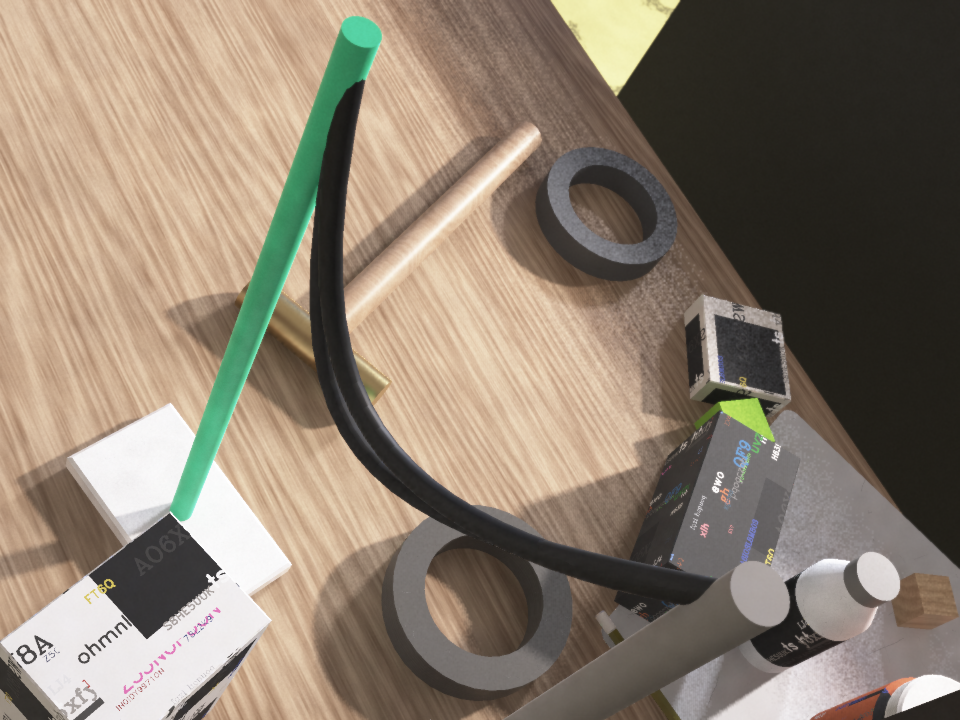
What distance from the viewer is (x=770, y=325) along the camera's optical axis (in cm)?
88.5

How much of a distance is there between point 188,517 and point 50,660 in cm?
19.9

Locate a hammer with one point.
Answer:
[405, 254]

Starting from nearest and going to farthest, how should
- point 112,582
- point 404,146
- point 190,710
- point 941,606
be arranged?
point 112,582, point 190,710, point 941,606, point 404,146

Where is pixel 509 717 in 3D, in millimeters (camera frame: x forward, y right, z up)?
(480, 12, -148)

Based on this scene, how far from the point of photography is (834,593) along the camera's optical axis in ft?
2.266

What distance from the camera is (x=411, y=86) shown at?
3.005ft

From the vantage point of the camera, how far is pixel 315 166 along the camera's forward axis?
1.309 ft

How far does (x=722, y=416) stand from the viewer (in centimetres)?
76.3

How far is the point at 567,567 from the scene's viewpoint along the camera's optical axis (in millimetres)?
397

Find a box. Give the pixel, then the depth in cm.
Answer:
[736,354], 85.7 cm

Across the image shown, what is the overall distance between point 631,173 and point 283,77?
0.280m

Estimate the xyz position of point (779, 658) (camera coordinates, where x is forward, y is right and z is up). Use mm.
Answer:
(743, 192, -192)

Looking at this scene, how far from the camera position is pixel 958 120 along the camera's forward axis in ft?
3.743

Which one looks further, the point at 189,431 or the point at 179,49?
the point at 179,49

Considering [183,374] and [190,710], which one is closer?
[190,710]

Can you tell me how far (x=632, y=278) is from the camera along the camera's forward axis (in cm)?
89.4

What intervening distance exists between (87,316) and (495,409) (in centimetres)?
27.1

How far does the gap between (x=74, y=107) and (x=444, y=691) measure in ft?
1.514
